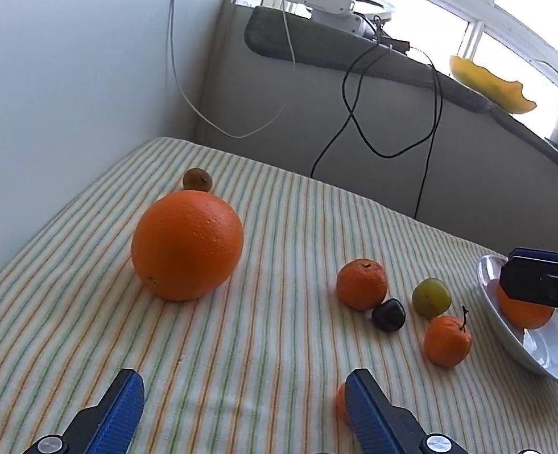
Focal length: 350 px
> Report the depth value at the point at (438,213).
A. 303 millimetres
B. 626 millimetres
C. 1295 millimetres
B.
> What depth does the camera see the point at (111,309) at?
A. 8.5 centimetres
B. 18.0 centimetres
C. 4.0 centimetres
B.
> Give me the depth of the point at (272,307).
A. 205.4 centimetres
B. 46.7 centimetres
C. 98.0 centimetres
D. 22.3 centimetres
D.
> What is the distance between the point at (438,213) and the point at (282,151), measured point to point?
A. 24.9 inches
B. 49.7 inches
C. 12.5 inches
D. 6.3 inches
C.
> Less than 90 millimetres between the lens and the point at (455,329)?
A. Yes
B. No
B.
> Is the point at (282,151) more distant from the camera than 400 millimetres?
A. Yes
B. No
A.
